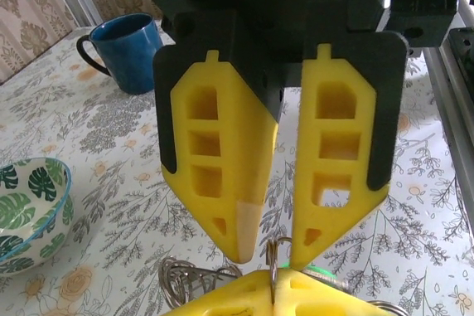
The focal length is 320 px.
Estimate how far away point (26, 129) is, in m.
0.456
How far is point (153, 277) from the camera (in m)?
0.262
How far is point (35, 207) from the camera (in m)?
0.319
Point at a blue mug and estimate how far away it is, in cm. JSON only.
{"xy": [126, 41], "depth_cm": 41.0}
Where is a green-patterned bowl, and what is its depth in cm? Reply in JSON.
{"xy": [36, 201], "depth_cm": 32.0}
